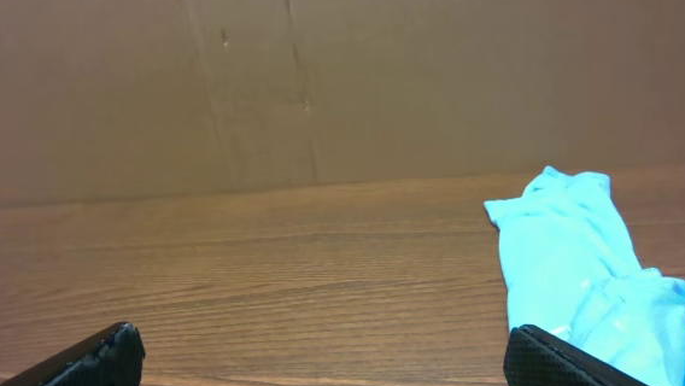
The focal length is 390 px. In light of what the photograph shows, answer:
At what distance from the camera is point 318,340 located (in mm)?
339

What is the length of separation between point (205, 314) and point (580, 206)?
435 millimetres

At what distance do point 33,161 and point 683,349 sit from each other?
35.22 inches

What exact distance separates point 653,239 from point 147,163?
70.4 centimetres

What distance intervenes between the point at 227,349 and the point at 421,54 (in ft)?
1.451

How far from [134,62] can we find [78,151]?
0.669 ft

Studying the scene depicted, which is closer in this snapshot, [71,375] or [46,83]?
[71,375]

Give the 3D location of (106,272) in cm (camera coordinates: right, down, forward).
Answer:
(-29.7, 9.9, 47.3)

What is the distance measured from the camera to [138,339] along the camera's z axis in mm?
91

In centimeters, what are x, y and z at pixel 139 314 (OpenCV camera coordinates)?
(-21.2, 12.7, 39.4)

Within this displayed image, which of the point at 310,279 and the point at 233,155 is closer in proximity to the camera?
the point at 310,279

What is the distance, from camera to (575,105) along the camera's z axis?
562 millimetres

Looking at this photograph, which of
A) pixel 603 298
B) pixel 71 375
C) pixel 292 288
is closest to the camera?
pixel 71 375

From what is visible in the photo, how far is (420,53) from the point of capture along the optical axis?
54.7 cm

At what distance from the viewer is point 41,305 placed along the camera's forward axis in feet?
1.392

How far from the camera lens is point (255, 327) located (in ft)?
1.183

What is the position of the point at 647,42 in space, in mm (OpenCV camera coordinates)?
(391, -193, 523)

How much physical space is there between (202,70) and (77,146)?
10.87 inches

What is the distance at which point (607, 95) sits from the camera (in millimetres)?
554

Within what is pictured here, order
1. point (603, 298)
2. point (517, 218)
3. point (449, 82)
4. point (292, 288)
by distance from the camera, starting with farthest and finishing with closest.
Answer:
point (449, 82) → point (517, 218) → point (292, 288) → point (603, 298)

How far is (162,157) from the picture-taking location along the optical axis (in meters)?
0.645

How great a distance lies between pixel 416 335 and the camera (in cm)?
33.3

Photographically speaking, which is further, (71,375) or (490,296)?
(490,296)
